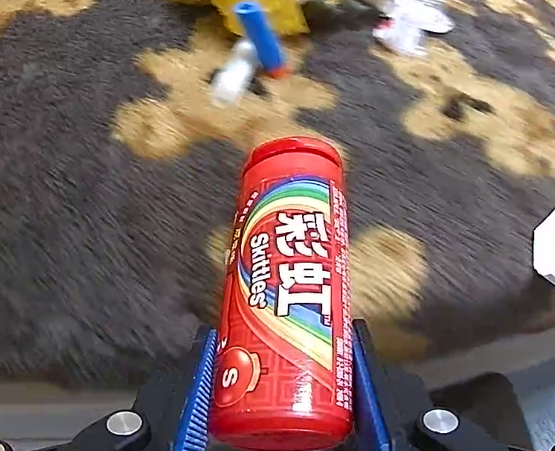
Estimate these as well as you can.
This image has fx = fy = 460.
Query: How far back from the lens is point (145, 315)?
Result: 141 mm
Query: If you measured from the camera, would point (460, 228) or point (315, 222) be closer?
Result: point (315, 222)
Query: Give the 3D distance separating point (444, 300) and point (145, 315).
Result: 111 mm
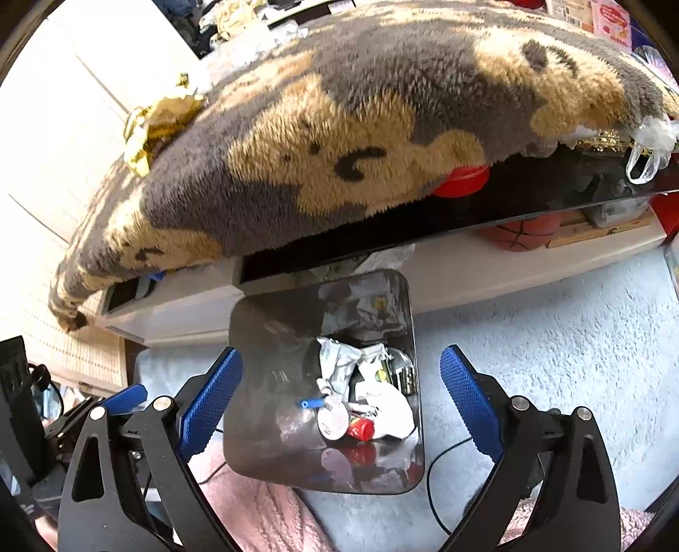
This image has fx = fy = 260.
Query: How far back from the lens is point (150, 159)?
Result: 168 mm
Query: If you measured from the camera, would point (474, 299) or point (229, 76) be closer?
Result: point (229, 76)
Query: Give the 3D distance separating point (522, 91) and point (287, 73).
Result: 147 mm
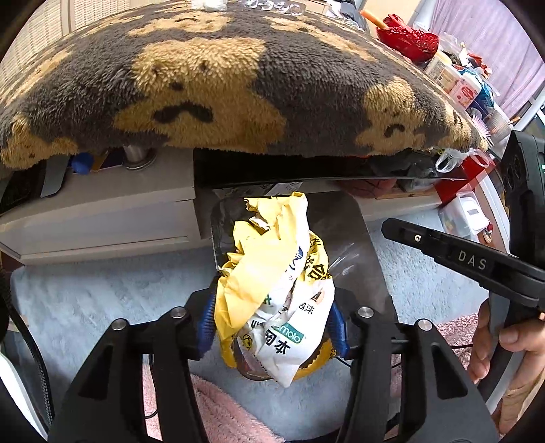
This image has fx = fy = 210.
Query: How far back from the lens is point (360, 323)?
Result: 67 mm
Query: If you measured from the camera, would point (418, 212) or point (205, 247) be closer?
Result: point (205, 247)
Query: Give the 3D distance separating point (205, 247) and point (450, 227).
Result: 893 mm
